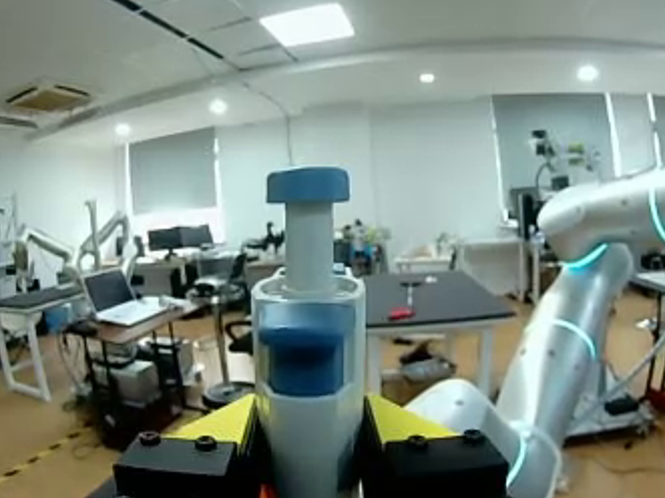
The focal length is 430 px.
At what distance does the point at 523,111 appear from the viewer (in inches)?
184.50

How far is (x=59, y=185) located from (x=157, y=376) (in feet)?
12.177

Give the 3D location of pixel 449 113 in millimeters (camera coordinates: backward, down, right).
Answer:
(-4855, -1628, 1423)

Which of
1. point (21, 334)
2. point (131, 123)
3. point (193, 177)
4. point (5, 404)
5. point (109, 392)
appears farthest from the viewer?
point (193, 177)

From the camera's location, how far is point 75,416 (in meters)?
2.325

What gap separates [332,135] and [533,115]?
8.325 feet

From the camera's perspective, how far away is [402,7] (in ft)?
8.670

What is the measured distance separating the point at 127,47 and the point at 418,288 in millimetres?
2715

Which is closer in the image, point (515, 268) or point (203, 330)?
point (203, 330)

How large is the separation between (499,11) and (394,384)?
2.728 metres

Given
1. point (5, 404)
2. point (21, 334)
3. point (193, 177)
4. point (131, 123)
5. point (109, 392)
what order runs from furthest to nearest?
point (193, 177)
point (131, 123)
point (21, 334)
point (5, 404)
point (109, 392)

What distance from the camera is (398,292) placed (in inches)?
90.62

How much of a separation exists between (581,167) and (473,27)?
1652mm

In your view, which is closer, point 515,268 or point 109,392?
point 109,392

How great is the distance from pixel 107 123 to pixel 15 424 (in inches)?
141.07

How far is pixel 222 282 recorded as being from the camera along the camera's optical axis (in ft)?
8.633

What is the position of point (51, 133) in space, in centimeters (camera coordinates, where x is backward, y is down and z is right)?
(-419.6, -138.8, -337.2)

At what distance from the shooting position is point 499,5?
2.543 metres

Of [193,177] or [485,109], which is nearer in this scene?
[485,109]

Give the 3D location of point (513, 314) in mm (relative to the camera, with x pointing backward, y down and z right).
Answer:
(-1702, 281, 775)

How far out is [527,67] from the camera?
3630 millimetres

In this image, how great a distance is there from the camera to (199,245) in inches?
219.97

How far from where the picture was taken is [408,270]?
11.311 ft
